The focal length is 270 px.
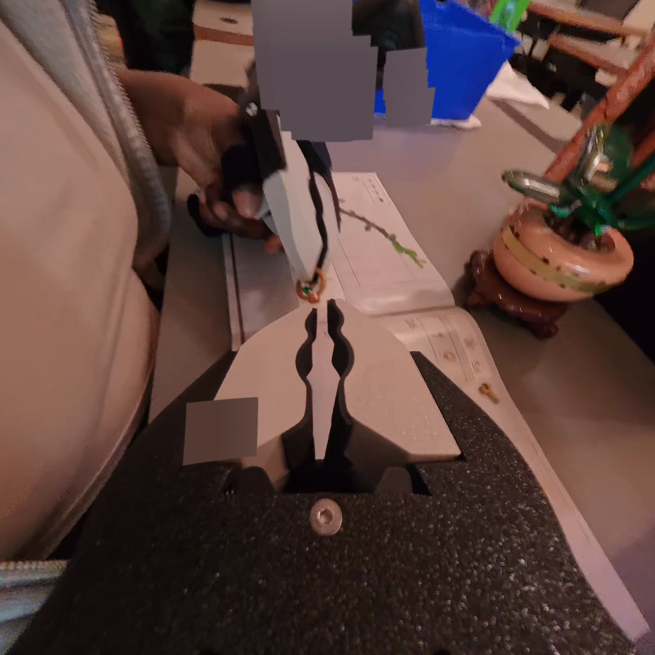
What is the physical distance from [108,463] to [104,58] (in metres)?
0.234

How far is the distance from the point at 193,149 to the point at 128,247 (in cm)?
8.4

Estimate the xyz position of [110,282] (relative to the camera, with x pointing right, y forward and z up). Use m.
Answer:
(-0.110, 0.139, 0.023)

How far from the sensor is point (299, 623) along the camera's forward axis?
0.038 m

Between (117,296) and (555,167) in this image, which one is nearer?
(117,296)

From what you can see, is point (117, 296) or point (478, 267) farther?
point (478, 267)

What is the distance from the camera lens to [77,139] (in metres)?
0.137

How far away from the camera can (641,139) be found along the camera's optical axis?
220mm

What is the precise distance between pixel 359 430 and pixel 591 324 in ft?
0.933

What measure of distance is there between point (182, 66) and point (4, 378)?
986 mm

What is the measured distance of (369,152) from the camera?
0.353 metres

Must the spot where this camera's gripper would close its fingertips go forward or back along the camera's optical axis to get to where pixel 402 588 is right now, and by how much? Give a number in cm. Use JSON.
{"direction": "back", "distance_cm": 10.2}

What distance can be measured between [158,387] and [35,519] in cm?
6.7

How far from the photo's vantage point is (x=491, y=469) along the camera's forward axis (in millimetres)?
61

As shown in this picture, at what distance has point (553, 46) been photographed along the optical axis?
1554 mm

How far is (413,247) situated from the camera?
0.261 m

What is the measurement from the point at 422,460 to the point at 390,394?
0.77 inches

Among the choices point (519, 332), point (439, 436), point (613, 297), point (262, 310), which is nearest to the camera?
point (439, 436)

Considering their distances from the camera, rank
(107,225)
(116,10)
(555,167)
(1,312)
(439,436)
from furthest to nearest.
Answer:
(116,10) → (555,167) → (107,225) → (1,312) → (439,436)

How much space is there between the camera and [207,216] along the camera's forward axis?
8.04 inches

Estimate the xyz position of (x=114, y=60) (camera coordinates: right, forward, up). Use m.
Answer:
(-0.554, 0.715, 0.696)

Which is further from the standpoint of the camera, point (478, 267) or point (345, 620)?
point (478, 267)

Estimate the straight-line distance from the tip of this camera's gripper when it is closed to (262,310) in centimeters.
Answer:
6.8

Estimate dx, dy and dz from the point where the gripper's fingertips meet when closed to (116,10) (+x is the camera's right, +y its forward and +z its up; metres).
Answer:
(-0.505, 0.518, 0.752)

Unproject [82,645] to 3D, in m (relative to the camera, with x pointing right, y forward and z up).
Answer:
(-0.033, 0.037, -0.042)

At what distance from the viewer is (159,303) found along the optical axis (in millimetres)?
211

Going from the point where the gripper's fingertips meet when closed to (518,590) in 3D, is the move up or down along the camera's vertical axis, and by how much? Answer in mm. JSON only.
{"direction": "down", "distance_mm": 50}
